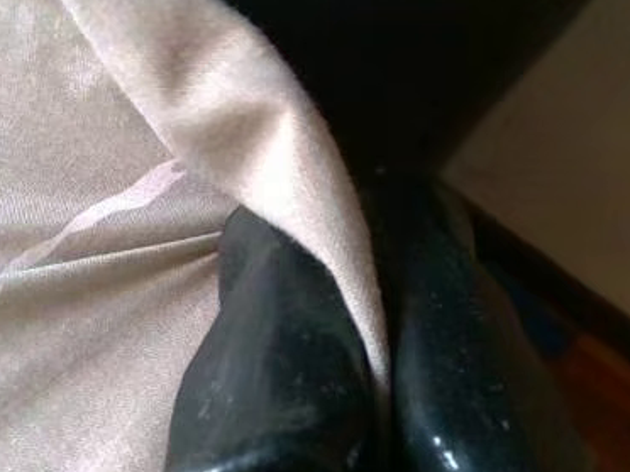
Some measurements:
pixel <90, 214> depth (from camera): 10.2 centimetres
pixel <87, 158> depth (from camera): 10.2 centimetres
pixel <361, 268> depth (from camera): 6.3 centimetres
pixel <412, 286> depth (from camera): 6.4 centimetres
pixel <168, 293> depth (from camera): 10.4 centimetres
